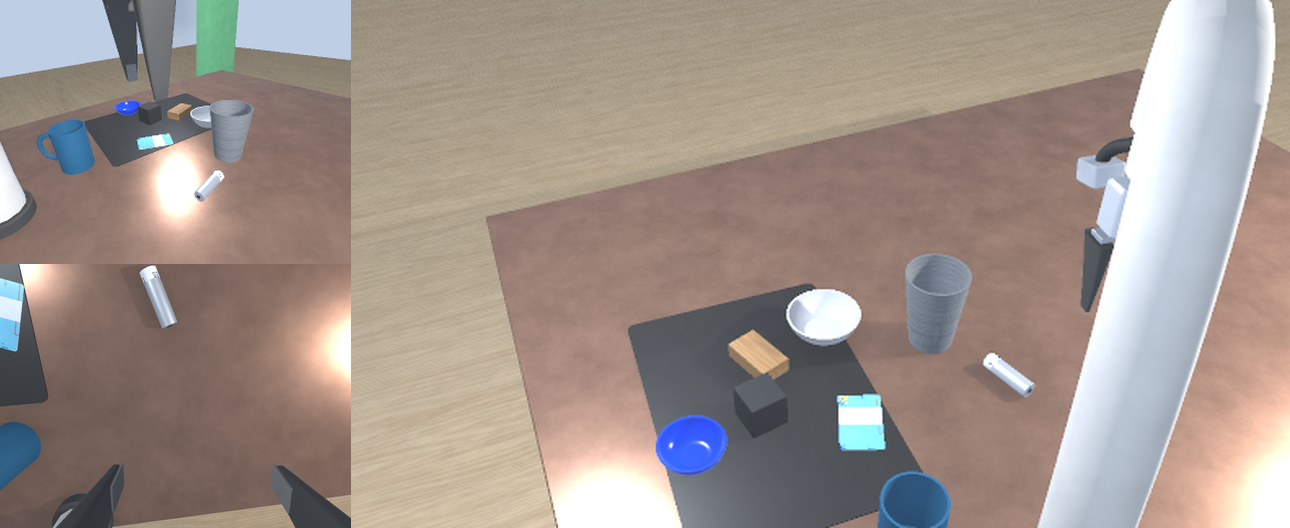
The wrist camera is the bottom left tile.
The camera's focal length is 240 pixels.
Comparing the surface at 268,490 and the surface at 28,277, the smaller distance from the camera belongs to the surface at 28,277.
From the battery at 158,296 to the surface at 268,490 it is 0.322 m.
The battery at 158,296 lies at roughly 0.287 m from the camera.
